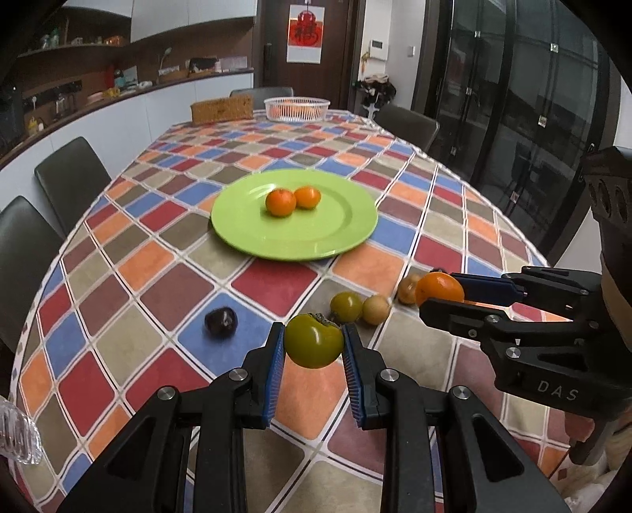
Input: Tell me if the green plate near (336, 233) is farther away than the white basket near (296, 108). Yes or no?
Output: no
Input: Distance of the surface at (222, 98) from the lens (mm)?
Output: about 743 millimeters
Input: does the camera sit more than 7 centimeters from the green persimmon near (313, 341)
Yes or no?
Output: yes
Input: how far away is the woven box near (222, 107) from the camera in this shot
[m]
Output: about 0.747 meters
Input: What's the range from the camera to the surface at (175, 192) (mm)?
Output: about 367 millimeters
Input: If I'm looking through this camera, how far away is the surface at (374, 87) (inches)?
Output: about 64.6 inches
